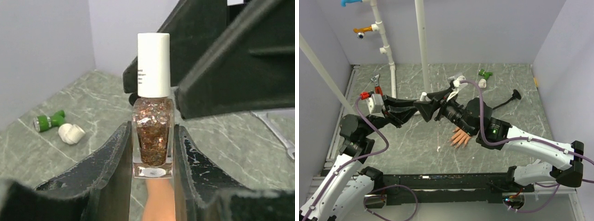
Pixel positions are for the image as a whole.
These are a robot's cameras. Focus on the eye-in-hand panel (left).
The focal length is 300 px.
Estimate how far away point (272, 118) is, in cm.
82.3
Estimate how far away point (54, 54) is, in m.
0.859
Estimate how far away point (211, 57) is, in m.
0.115
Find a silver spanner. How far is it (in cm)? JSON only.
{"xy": [273, 132], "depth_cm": 76.4}
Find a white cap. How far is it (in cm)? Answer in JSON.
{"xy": [154, 63], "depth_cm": 14.3}
